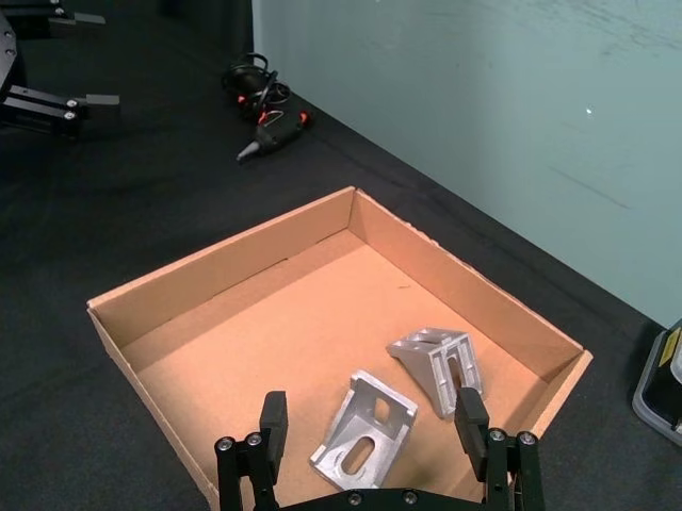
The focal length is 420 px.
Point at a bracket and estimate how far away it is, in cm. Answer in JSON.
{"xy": [427, 351], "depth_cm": 23.7}
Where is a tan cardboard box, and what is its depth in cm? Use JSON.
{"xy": [294, 303], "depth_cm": 28.6}
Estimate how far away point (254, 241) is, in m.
0.279
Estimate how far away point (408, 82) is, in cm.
73.7
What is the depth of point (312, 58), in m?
0.896
